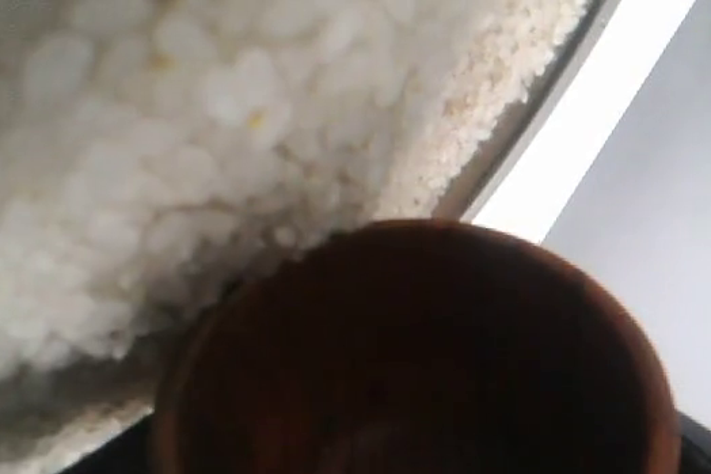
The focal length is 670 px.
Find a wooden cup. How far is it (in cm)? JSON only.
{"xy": [417, 440], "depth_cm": 13.8}
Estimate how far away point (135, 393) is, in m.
0.11
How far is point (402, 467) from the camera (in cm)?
13.4
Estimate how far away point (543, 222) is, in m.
0.37
